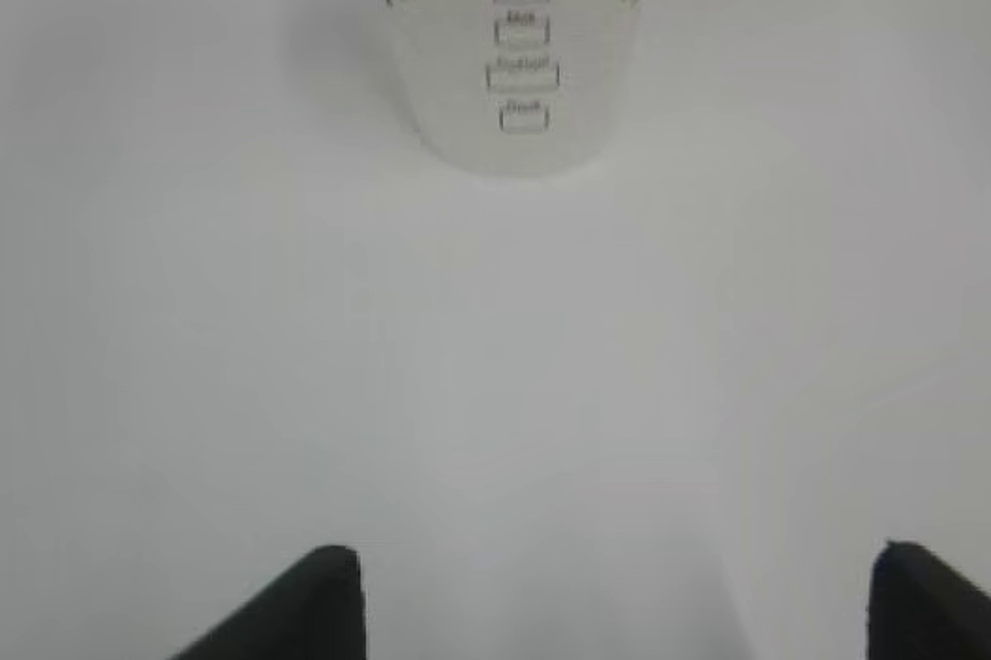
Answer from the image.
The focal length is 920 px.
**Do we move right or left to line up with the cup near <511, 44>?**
Confirmed: left.

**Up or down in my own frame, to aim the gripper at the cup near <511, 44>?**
Go up.

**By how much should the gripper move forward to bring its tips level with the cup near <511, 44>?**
Approximately 122 mm.

